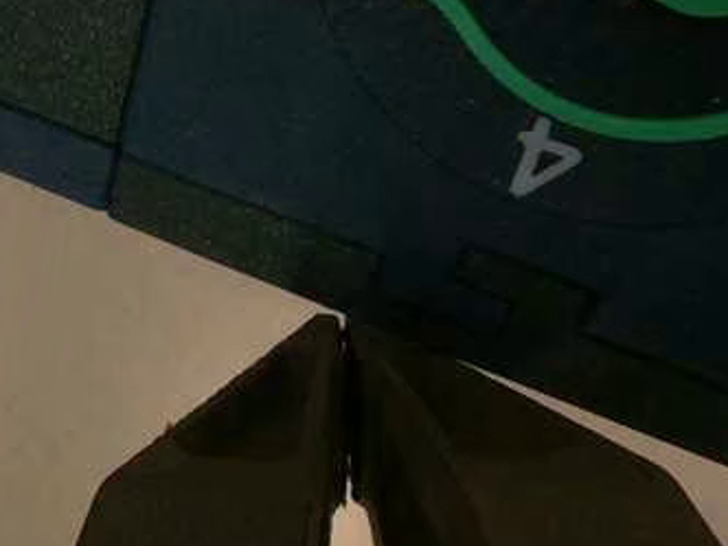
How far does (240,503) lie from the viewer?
3.19 inches

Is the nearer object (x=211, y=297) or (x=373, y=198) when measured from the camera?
(x=373, y=198)

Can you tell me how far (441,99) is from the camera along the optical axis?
0.11m

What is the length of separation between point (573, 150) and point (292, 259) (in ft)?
0.13

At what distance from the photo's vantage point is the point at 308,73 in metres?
0.11

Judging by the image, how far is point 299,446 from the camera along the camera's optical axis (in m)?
0.09

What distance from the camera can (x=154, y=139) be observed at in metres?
0.12

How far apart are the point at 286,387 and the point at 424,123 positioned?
3.5 cm

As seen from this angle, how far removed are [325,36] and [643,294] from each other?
49 mm

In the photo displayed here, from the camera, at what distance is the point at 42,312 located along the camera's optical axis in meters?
0.24

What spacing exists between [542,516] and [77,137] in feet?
0.25

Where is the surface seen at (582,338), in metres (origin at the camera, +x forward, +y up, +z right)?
(0.120, -0.008, 0.027)

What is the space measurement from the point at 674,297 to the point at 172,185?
64 millimetres

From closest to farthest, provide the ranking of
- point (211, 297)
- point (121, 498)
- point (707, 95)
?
point (121, 498) < point (707, 95) < point (211, 297)

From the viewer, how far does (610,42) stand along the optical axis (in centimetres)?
10.2

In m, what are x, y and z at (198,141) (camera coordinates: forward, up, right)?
(0.118, 0.017, -0.021)

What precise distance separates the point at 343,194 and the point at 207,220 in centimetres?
1.9

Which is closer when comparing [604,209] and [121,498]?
[121,498]

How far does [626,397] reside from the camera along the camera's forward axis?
0.12m

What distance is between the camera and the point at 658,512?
0.261ft

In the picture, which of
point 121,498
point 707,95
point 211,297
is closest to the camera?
point 121,498

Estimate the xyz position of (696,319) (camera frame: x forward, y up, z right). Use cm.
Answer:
(11.6, -0.5, 3.9)
